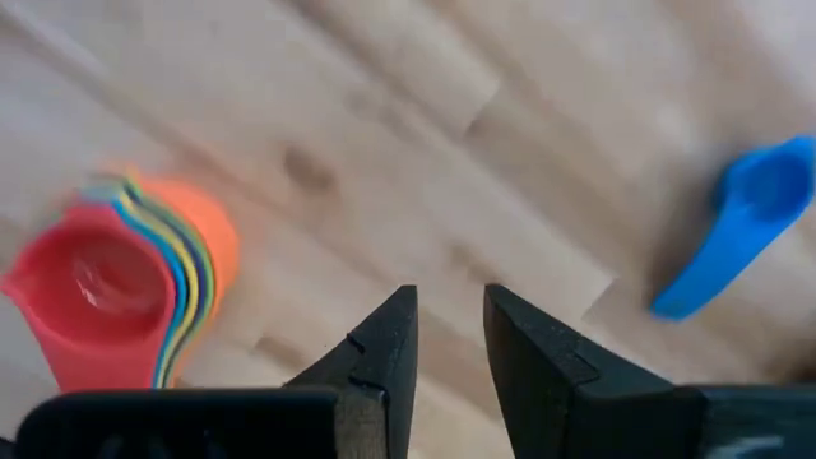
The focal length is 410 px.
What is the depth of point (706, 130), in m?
0.26
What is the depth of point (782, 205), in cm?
25.9
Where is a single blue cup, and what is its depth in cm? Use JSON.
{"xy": [743, 223], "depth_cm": 25.6}
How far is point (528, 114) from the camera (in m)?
0.24
